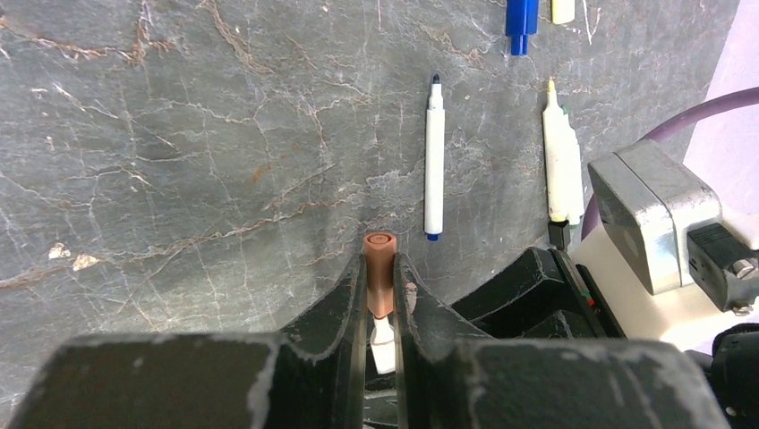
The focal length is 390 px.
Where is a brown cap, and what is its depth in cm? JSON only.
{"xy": [380, 243], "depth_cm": 14.1}
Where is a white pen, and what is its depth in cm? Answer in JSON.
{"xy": [436, 112], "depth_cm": 19.1}
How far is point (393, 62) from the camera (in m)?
0.17
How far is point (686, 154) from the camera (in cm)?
53.3
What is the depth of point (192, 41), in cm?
12.4
